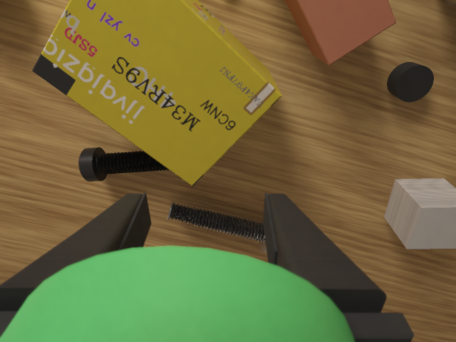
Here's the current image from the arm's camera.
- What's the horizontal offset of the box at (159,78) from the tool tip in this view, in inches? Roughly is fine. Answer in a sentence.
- To line the gripper up with the box at (159,78), it needs to move 1in to the left.
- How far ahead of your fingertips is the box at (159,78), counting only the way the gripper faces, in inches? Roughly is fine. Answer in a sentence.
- In the gripper's forward direction, the gap from the tips to the box at (159,78) measures 2in.
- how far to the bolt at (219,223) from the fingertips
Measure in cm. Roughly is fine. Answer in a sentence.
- The bolt at (219,223) is located 12cm from the end effector's fingertips.
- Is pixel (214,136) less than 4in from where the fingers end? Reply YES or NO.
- YES
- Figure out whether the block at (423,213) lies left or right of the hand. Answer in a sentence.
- Relative to the end effector, the block at (423,213) falls on the right.
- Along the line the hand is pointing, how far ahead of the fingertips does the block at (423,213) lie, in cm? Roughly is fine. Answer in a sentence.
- The approach-axis offset between the TCP and the block at (423,213) is 7cm.
